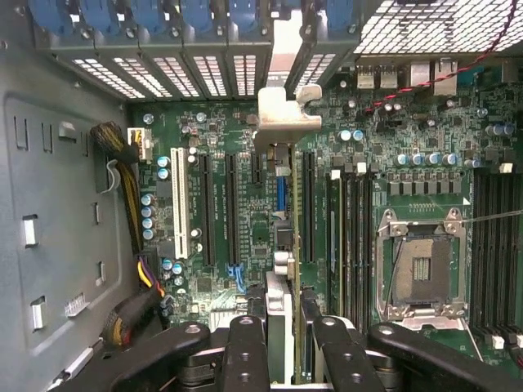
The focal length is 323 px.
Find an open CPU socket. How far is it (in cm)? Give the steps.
Position in the image: (420, 270)
Opposite edges: (420, 221), (420, 328)
Apparent size = 328 − 221 = 107 px
True size ≈ 8.9 cm
Depth = focal length × true size / apparent size = 323 × 8.9 / 107 = 26.9 cm
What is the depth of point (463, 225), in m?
0.263
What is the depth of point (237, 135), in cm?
25.7
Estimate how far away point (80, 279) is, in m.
0.182
